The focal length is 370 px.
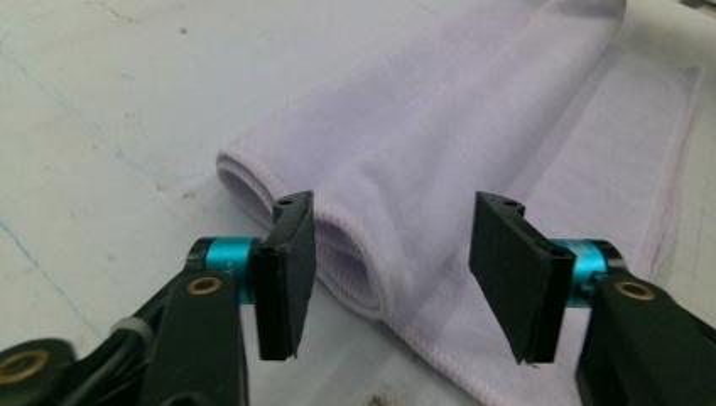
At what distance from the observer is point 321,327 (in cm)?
14.7

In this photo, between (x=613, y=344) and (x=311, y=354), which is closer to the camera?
(x=613, y=344)

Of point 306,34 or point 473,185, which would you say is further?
point 306,34

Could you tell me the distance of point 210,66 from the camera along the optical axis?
23.2 cm

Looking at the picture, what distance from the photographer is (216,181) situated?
18.0 cm

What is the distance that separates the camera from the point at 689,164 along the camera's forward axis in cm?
25.8

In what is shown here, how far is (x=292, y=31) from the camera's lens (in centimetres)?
27.4

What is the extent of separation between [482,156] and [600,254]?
0.126m

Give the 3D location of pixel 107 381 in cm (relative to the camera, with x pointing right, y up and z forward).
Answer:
(-3.9, -2.8, 5.7)

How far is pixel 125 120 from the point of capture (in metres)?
0.194

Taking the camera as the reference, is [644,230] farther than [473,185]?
Yes

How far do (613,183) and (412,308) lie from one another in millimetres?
170

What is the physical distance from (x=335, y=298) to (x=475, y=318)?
0.062 metres

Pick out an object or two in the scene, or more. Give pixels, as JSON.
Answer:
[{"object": "looped towel", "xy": [471, 109]}]

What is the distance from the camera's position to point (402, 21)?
31.2 cm

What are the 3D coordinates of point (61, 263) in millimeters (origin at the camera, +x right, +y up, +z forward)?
(-118, -24, 145)

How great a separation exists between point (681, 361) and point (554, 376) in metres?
0.116

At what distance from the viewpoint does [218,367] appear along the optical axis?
0.052 meters
